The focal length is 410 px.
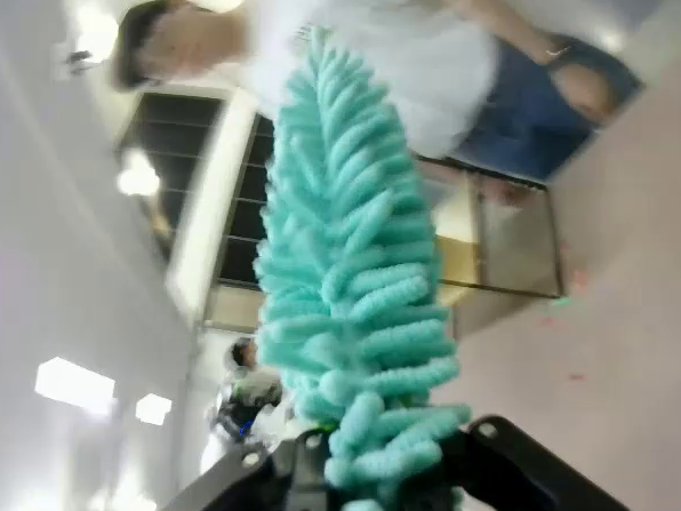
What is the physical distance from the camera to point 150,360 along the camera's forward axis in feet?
12.978

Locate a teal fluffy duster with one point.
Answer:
(350,287)

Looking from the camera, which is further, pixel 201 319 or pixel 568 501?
pixel 201 319

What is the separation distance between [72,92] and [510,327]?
2887 millimetres

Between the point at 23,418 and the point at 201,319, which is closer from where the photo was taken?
the point at 23,418

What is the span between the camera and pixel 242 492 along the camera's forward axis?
0.286ft

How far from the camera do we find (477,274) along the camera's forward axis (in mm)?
570

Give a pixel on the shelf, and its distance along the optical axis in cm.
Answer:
[504, 253], 79.7 cm

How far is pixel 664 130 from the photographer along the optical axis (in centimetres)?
39.4

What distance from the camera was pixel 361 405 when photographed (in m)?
0.095

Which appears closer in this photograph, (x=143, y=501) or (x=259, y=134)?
(x=143, y=501)

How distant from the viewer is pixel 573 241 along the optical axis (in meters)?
0.577

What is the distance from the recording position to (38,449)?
191.3 cm

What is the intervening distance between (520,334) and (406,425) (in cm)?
67.5

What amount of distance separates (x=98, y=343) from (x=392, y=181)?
11.361 ft

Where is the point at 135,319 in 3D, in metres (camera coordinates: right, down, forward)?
(-1.966, 0.606, 3.562)

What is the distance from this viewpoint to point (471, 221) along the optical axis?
61.7 centimetres

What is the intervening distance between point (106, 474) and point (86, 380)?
1025 millimetres

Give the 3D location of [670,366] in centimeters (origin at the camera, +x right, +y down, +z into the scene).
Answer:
(37.4, 12.5, 34.5)
